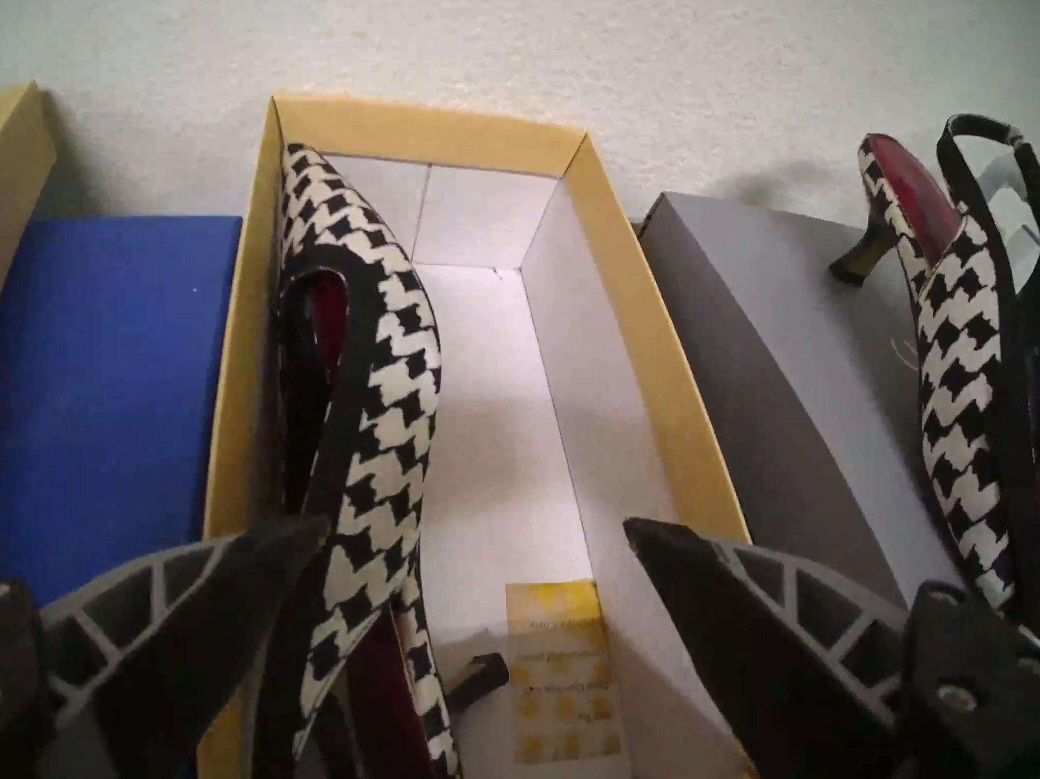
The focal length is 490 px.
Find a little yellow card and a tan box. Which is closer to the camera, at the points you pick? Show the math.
Little yellow card: pixel (561, 672), depth ≈ 19.5 cm
Tan box: pixel (658, 346), depth ≈ 17.5 cm
Compare the depths: 17.5 < 19.5
Answer: tan box
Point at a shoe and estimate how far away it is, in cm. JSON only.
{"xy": [388, 401], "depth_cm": 15.0}
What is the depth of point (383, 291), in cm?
15.9
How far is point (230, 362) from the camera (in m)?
0.131
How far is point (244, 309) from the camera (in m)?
0.146
